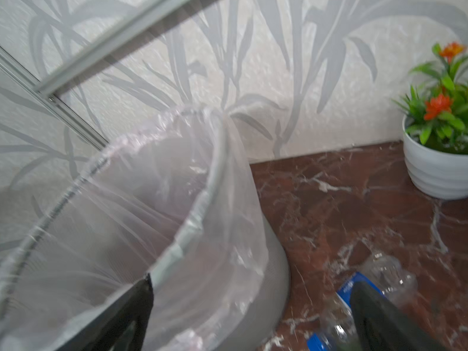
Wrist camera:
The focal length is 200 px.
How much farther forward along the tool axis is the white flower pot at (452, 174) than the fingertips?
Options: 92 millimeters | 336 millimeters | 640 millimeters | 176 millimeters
176 millimeters
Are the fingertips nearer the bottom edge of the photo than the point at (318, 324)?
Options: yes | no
no
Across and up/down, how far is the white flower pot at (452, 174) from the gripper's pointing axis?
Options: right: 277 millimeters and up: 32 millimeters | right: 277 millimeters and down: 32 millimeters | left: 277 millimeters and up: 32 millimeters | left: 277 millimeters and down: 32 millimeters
right: 277 millimeters and down: 32 millimeters
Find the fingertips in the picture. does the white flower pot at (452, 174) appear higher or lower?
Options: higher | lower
higher
